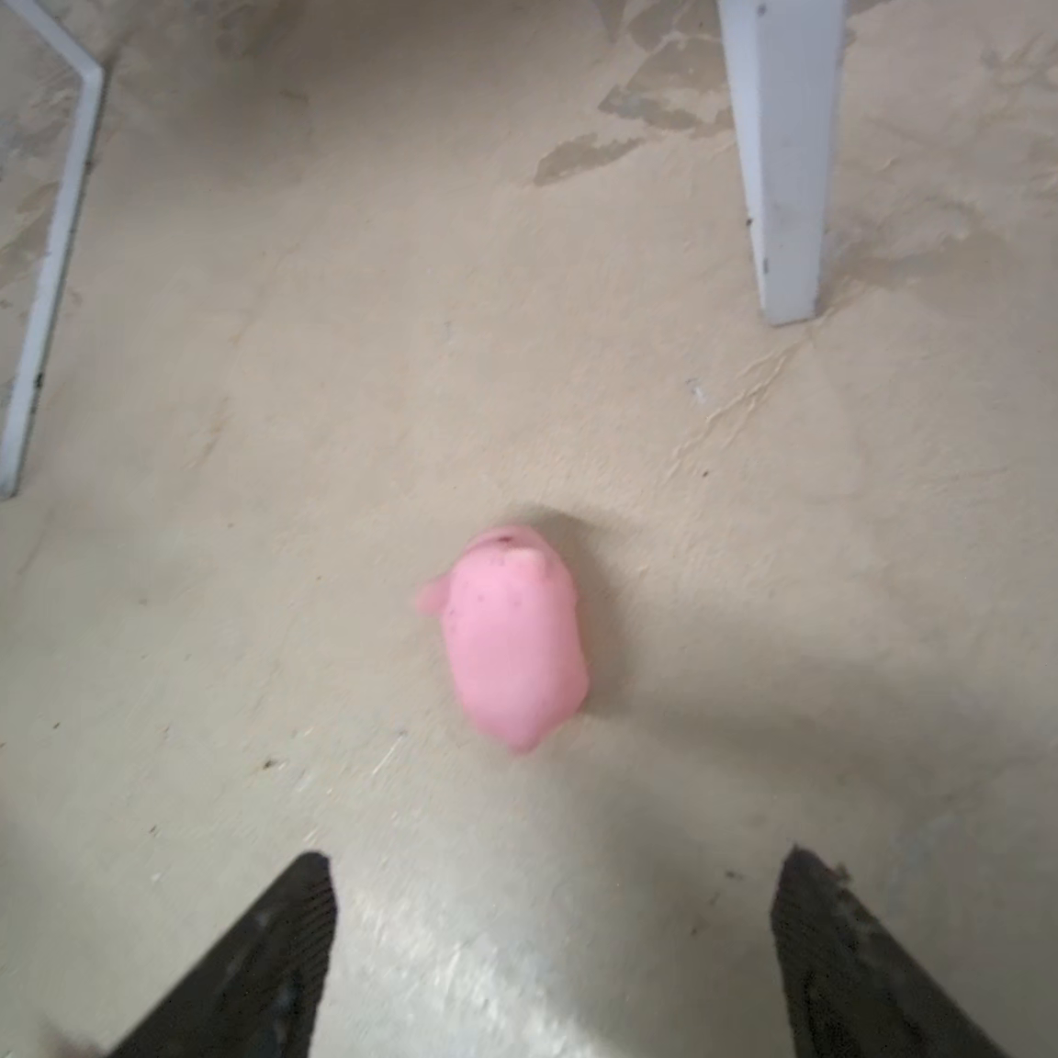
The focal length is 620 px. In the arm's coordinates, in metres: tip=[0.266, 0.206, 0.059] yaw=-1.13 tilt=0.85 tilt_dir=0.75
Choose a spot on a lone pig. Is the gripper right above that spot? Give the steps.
Lone pig: at (513, 639)
Going straight down, the gripper lands at: (619, 859)
Gap right in the picture: about -0.015 m
Gap up in the picture: about 0.041 m
Picture right, in the arm's axes = (cos(yaw), sin(yaw)) = (cos(-1.13), sin(-1.13)) = (0.427, -0.904)
Picture up, in the arm's axes = (-sin(yaw), cos(yaw)) = (0.904, 0.427)
Move = gap right * picture right + gap up * picture up = -0.015 * (0.427, -0.904) + 0.041 * (0.904, 0.427) = (0.031, 0.031) m
Goal = tip + move = (0.266, 0.206) + (0.031, 0.031) = (0.297, 0.237) m
Length of the move = sqrt(0.031^2 + 0.031^2) = 0.044 m
Lined up (within 0.02 m)? 0.044 >= 0.02, so no
